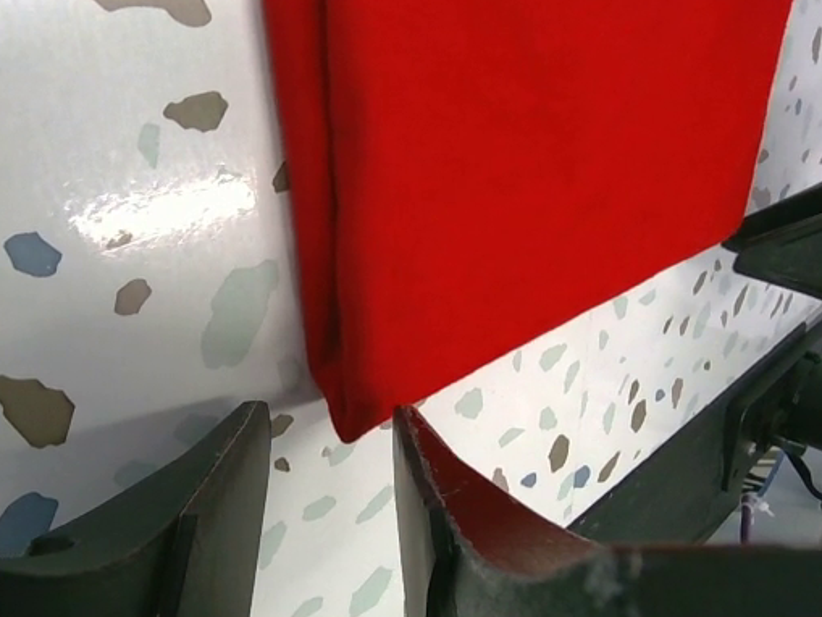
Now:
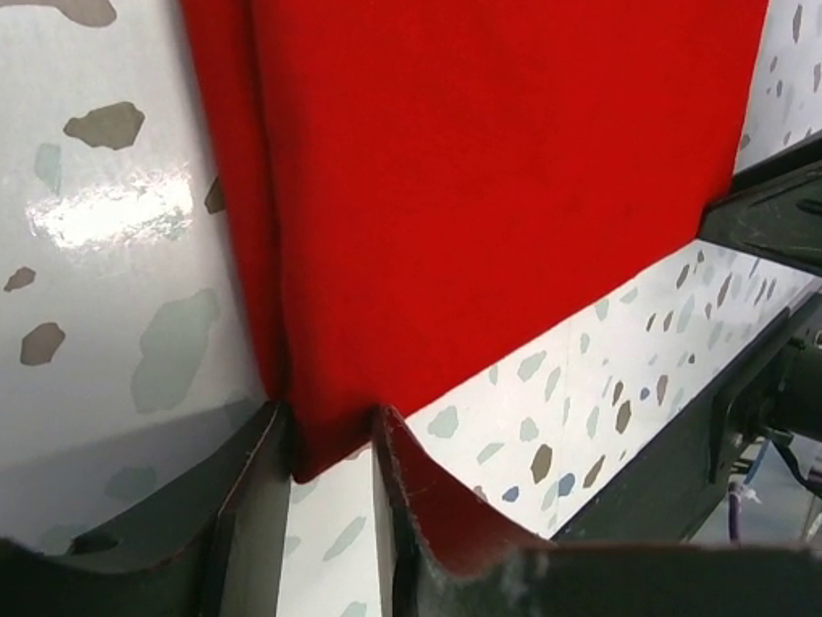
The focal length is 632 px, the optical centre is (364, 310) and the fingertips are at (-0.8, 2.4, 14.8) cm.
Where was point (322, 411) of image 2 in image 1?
[365, 378]
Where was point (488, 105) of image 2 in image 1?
[522, 109]
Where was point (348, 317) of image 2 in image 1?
[391, 291]
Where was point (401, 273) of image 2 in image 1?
[439, 256]
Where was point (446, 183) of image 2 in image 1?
[482, 177]
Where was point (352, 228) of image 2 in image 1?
[399, 211]
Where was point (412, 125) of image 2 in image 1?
[454, 122]
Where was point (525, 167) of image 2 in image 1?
[554, 166]
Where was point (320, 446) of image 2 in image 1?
[363, 409]
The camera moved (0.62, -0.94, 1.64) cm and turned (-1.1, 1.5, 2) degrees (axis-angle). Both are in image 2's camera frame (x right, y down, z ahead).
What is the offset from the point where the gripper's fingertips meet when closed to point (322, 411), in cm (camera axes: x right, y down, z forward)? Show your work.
Same point in image 1: (365, 378)
Lens distortion: small
With the camera's turn undone = (365, 378) rotated by (1.1, -1.5, -2) degrees = (351, 366)
Shift in y = 366 - 411 = -45 px
Pixels from centre = 366 - 310 = 56 px
Depth = (focal length · move down - pixels from centre · move ahead) / shift = (632 · (-0.94) - 56 · 1.64) / (-45) = (-594.08 - 91.84) / (-45) = -685.92 / (-45) = 15.2 cm
Right of the camera = (x - centre x) · depth / focal length = (322 - 364) · 15.2 / 632 = -1.0 cm
Down from the camera = (y - centre y) · depth / focal length = (411 - 310) · 15.2 / 632 = 2.4 cm
From the fingertips = (right, down, depth) - fingertips = (-1.0, 2.4, 15.2) - (-0.8, 2.4, 14.8) = (-0.2, 0.0, 0.4) cm
Is that point where the fingertips would close? yes
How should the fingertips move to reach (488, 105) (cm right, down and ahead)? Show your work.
Same point in image 1: (522, 109)
Lens distortion: small, but the shift is too small to rely on once the turn is undone
Estimated depth ≈ 15.2 cm
Right of the camera = (x - centre x) · depth / focal length = (488 - 364) · 15.2 / 632 = 3.0 cm
Down from the camera = (y - centre y) · depth / focal length = (105 - 310) · 15.2 / 632 = -4.9 cm
From the fingertips = (right, down, depth) - fingertips = (3.0, -4.9, 15.2) - (-0.8, 2.4, 14.8) = (3.8, -7.3, 0.4) cm
Is that point where the fingertips would close? no
